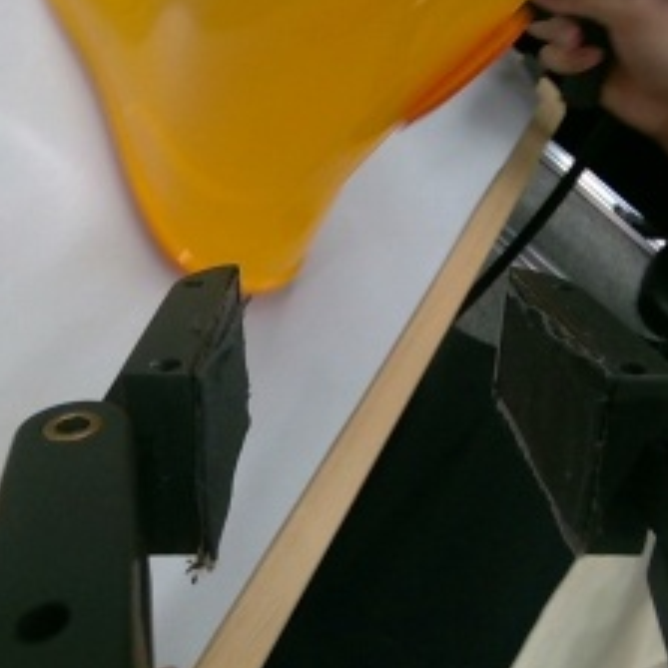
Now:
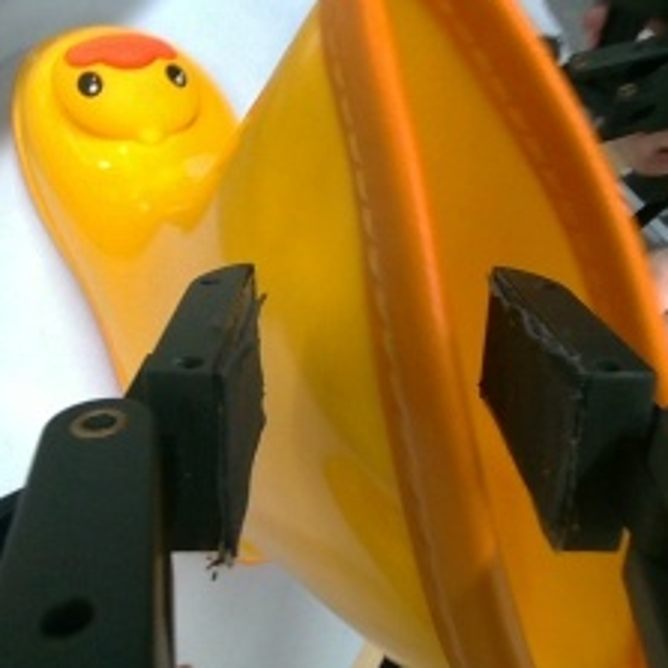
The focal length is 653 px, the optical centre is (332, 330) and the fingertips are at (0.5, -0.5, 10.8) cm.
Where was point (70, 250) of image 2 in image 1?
[72, 13]
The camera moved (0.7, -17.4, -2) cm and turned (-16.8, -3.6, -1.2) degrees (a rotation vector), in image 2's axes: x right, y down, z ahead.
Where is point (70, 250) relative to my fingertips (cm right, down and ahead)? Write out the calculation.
Same point in image 1: (72, 13)
Lens distortion: small
With the camera's turn undone = (72, 13) rotated by (16.8, 3.6, 1.2) degrees = (77, -266)
Shift in y = -266 - 250 = -516 px
Pixels from centre = -266 - 330 = -596 px
Depth = (focal length · move down - pixels from centre · move ahead) / shift = (653 · (-17.4) - (-596) · (-2)) / (-516) = (-11362.2 - 1192) / (-516) = -12554.2 / (-516) = 24.3 cm
Right of the camera = (x - centre x) · depth / focal length = (70 - 332) · 24.3 / 653 = -9.7 cm
Down from the camera = (y - centre y) · depth / focal length = (250 - 330) · 24.3 / 653 = -3.0 cm
Offset = (right, down, depth) - fingertips = (-9.7, -3.0, 24.3) - (0.5, -0.5, 10.8) = (-10.2, -2.5, 13.5) cm
Between the fingers? no
